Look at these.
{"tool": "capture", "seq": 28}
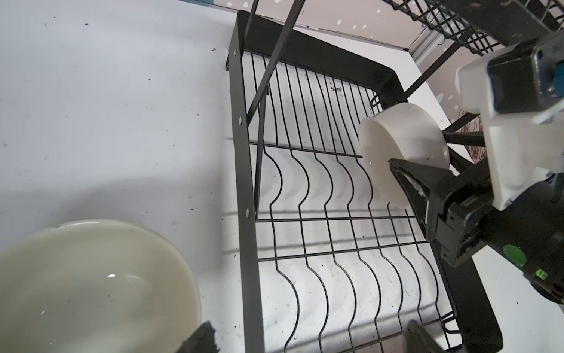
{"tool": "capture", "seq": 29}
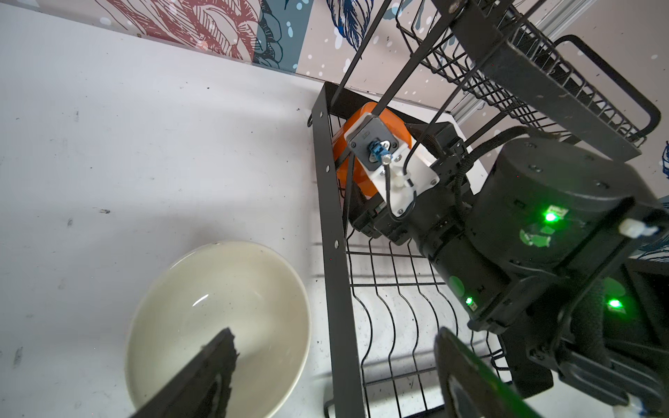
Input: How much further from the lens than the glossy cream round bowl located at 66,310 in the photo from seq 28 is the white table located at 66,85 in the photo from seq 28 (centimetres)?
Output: Approx. 9.8 centimeters
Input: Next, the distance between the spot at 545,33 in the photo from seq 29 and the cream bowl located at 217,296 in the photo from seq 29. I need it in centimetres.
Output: Approx. 86.7 centimeters
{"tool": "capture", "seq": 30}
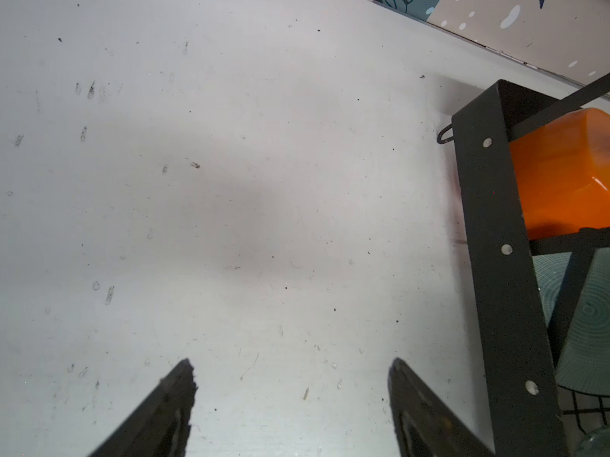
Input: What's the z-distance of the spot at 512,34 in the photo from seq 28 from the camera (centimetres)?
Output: Approx. 14.0 centimeters
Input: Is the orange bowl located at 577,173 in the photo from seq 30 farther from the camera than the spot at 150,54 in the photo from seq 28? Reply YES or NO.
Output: NO
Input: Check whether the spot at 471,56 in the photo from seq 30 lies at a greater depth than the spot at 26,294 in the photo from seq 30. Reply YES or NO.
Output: YES
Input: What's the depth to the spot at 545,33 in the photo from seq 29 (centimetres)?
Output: Approx. 57.8 centimeters
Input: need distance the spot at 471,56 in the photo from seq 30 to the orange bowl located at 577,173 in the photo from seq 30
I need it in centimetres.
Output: Approx. 24.5 centimeters
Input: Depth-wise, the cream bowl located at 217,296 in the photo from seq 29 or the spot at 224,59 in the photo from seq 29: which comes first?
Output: The cream bowl located at 217,296 in the photo from seq 29
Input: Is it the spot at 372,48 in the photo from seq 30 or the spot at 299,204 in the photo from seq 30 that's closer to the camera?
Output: The spot at 299,204 in the photo from seq 30
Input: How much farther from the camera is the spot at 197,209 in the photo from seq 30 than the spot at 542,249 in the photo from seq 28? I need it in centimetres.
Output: 6.6 centimeters
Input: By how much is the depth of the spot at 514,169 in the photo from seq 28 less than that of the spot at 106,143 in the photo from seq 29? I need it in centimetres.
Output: 10.2 centimeters
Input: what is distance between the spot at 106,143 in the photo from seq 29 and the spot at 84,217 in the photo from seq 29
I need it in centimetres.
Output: Approx. 8.3 centimeters
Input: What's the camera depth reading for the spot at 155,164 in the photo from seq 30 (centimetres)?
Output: Approx. 20.2 centimeters
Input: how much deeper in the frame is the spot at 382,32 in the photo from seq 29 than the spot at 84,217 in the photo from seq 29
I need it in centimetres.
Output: Approx. 28.3 centimeters
